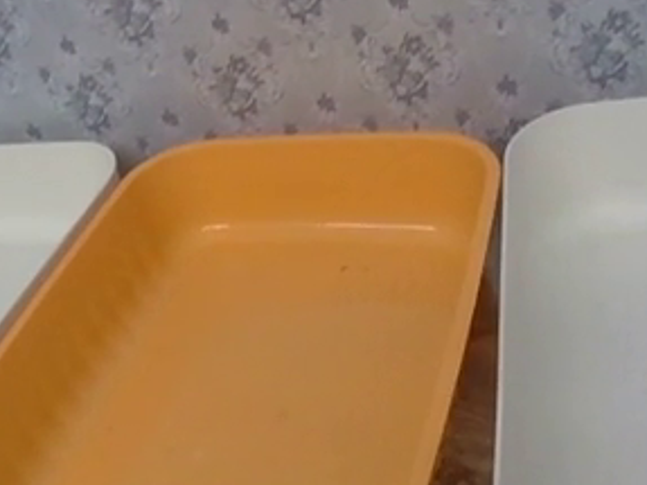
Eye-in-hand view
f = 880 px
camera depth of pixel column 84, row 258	535 mm
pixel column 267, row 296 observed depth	565 mm
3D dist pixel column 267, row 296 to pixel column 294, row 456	134 mm
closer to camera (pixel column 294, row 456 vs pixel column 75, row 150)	pixel column 294, row 456
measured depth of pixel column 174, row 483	456 mm
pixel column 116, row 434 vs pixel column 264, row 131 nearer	pixel column 116, row 434
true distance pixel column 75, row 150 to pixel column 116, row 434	233 mm
